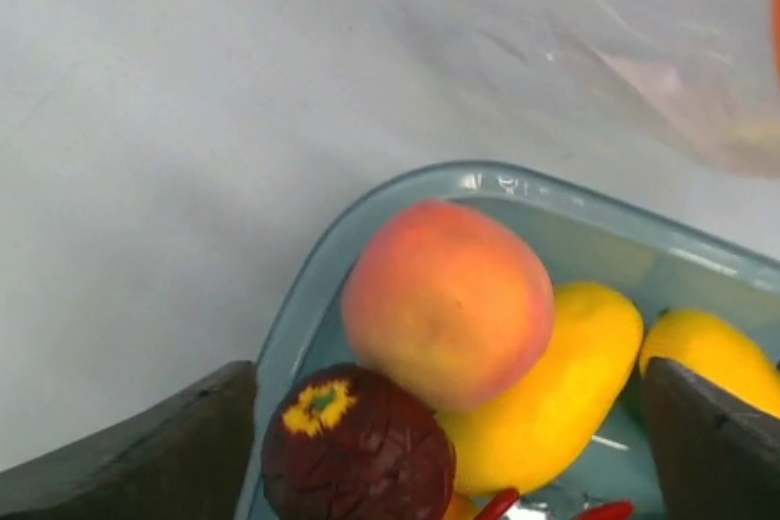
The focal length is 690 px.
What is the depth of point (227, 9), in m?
0.324
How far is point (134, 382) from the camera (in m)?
0.299
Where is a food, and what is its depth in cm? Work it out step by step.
Position in the image: (445, 296)
Edges: (365, 250), (535, 360)
Size in pixels = sqrt((535 - 365)^2 + (360 - 250)^2) = 202 px
Physical size ≈ 7.0 cm
Depth = focal length * physical size / size in pixels = 690 * 7.0 / 202 = 23.9 cm
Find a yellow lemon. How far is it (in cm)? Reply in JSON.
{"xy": [524, 436], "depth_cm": 27.3}
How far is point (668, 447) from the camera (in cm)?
13.3
